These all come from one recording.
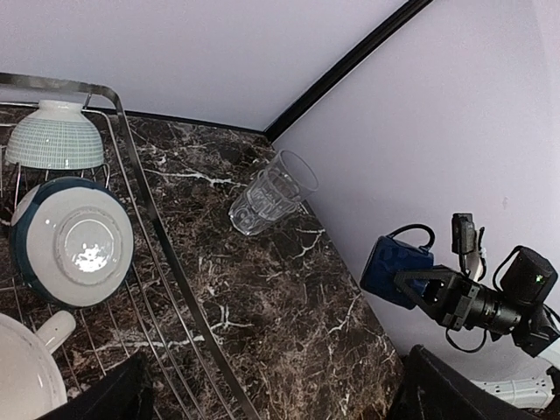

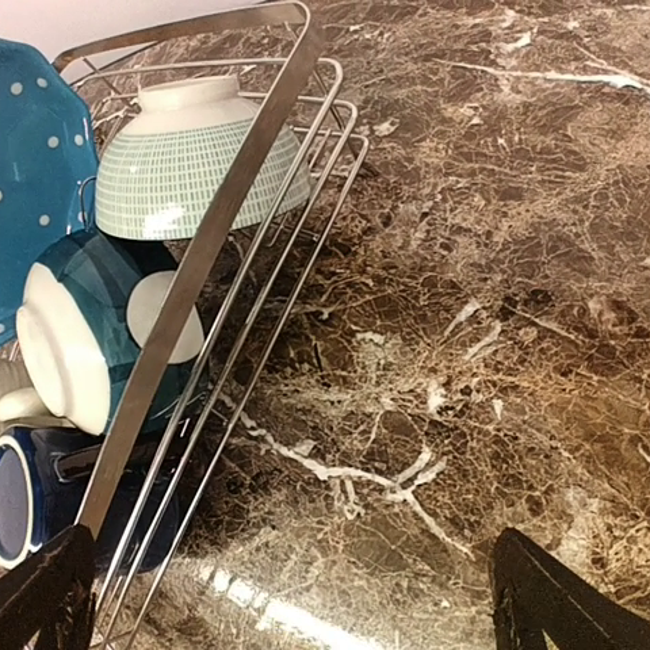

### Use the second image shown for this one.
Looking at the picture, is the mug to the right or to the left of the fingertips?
Left.

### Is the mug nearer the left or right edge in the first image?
Left.

